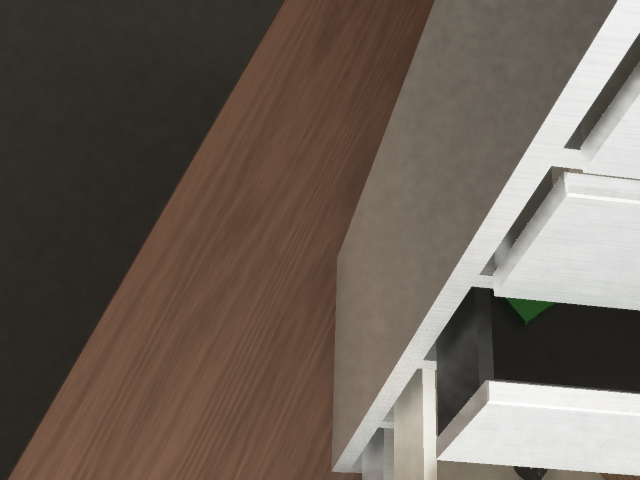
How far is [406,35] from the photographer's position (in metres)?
1.065

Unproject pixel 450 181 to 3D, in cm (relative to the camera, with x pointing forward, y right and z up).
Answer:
(54.4, 6.8, 3.0)

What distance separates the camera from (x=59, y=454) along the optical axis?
0.813 meters

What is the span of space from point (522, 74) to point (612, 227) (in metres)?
0.078

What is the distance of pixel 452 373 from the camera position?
0.587 metres

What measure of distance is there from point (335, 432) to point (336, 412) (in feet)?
0.053

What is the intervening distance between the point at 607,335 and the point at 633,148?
0.275m

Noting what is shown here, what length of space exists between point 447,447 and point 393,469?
0.598 ft

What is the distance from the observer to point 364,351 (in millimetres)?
746

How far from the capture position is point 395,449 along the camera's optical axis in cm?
71.6

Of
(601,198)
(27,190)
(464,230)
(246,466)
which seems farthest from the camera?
(27,190)

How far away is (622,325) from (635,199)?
239 millimetres

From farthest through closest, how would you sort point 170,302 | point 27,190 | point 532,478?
point 27,190, point 170,302, point 532,478

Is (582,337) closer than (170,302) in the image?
Yes

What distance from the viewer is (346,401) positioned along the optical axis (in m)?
0.802

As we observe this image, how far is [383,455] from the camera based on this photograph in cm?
75.4

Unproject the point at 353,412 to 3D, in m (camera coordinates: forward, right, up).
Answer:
(0.766, 0.025, -0.126)

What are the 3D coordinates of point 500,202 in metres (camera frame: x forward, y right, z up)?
(0.459, 0.079, 0.016)

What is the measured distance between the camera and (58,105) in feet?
6.172

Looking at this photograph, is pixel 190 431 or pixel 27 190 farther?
pixel 27 190

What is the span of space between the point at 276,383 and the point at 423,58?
337 millimetres

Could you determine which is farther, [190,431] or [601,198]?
[190,431]

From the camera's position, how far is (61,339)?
66.03 inches
